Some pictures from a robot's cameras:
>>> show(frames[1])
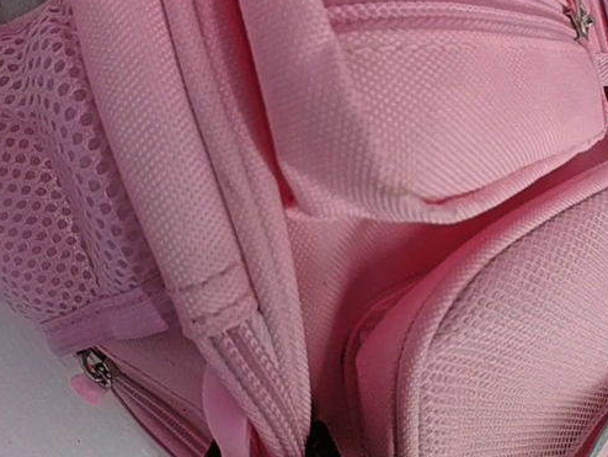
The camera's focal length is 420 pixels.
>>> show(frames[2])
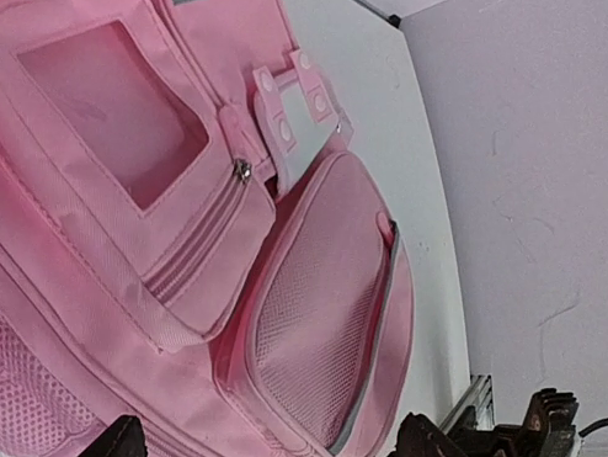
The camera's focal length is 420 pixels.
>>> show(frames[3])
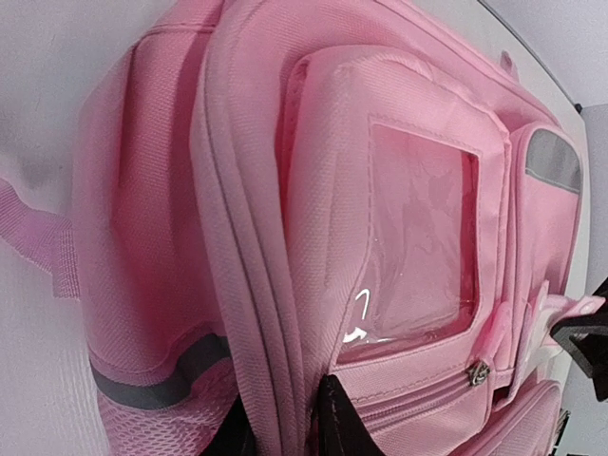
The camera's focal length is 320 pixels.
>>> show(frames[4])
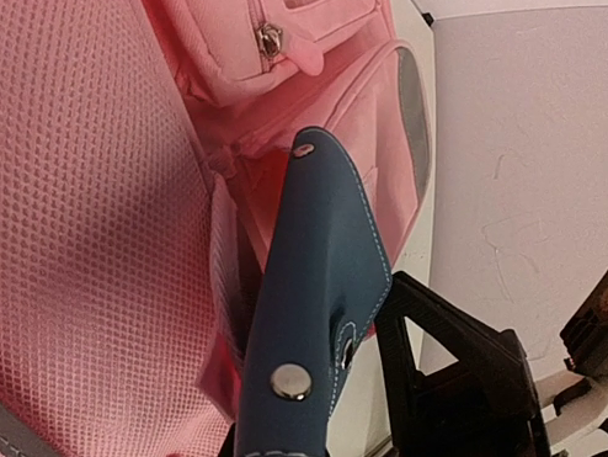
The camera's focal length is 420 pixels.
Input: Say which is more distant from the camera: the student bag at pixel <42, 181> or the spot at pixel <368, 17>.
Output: The spot at pixel <368, 17>.
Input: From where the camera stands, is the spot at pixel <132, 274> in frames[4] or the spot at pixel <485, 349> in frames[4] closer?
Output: The spot at pixel <132, 274> in frames[4].
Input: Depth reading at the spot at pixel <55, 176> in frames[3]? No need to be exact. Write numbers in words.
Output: Twelve centimetres.
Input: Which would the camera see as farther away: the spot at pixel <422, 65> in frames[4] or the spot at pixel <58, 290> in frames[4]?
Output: The spot at pixel <422, 65> in frames[4].
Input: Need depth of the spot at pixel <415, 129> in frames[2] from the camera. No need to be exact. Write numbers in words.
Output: Seventy centimetres.
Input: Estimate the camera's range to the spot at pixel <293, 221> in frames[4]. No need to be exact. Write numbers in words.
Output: Ten centimetres.
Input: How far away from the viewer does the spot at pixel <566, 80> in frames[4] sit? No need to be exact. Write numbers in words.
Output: Sixty-one centimetres.
